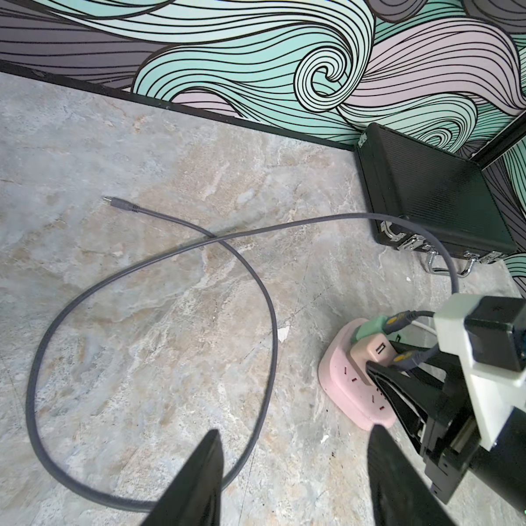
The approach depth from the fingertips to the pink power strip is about 160 mm.
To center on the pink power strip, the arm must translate right.
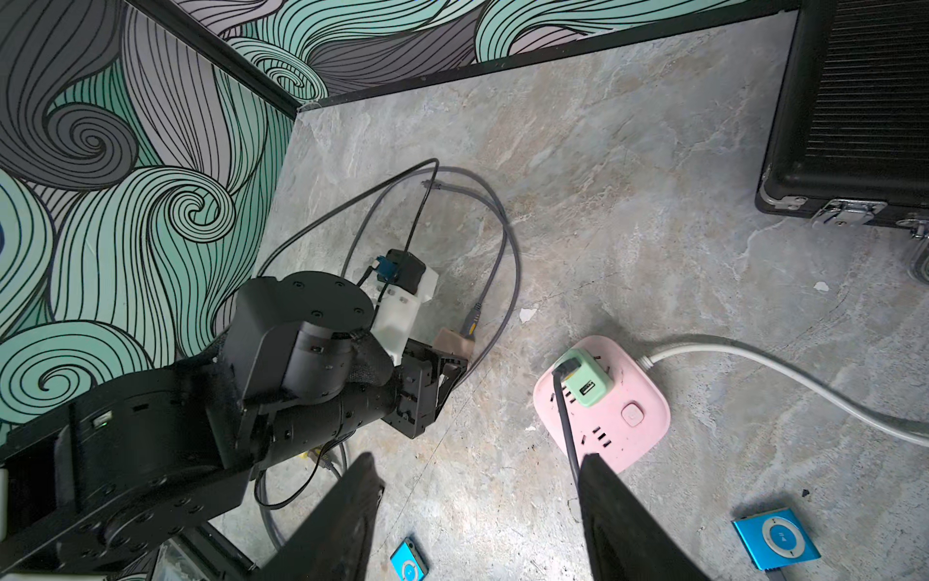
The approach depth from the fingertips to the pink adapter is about 137 mm.
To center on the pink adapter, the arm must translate right.
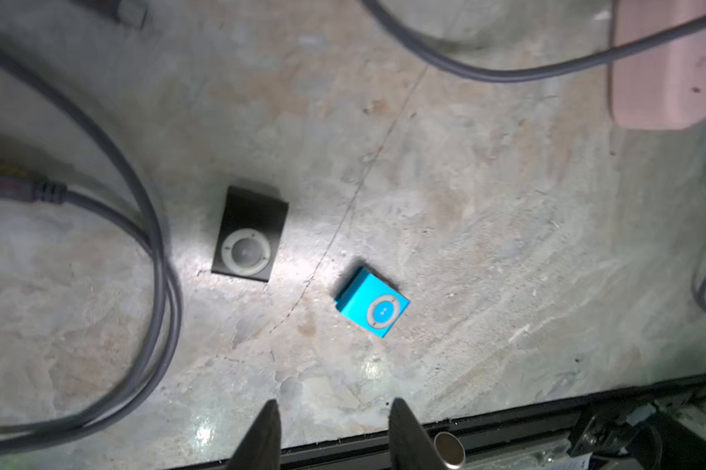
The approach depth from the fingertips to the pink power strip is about 114 mm.
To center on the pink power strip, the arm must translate right.
